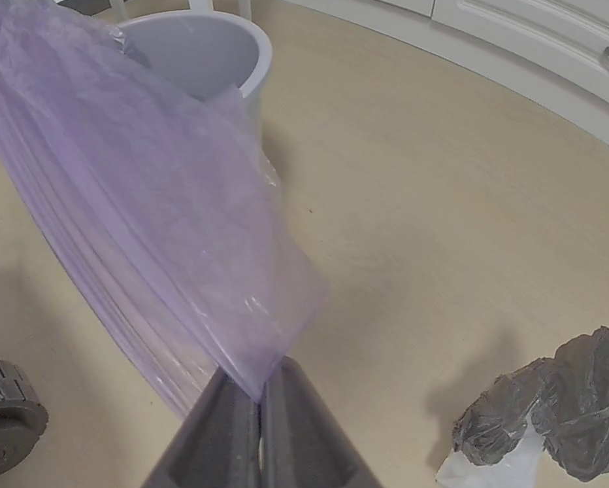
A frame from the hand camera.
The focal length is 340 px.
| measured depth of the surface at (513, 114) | 58 cm. |
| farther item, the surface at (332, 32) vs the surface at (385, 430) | The surface at (332, 32). |
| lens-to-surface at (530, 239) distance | 43 cm. |
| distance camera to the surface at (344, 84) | 61 cm. |
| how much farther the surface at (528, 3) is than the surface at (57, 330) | 12 cm. |
